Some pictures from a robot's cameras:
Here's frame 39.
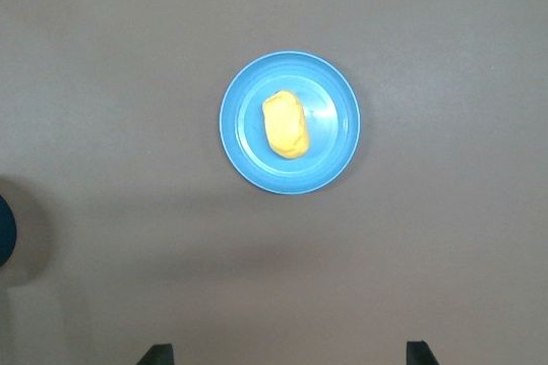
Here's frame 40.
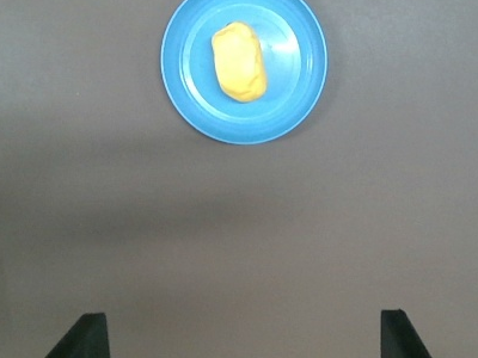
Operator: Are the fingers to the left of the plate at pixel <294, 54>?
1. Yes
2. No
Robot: 1. Yes
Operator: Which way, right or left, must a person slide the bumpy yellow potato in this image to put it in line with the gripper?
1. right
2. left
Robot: 1. right
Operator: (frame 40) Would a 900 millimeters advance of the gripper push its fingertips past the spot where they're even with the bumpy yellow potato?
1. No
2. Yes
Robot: 2. Yes
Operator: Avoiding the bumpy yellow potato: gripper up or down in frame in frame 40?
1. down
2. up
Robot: 1. down
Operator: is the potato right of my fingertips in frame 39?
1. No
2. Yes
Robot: 1. No
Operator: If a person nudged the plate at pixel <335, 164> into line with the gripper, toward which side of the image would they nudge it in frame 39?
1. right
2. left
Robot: 2. left
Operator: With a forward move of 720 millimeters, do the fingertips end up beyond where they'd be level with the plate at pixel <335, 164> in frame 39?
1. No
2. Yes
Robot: 2. Yes
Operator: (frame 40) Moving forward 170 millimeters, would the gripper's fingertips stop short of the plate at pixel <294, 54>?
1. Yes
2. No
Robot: 1. Yes
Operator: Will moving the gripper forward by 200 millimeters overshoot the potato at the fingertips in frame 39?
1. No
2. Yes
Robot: 1. No
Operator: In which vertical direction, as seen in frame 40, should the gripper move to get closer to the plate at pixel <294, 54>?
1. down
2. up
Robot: 2. up
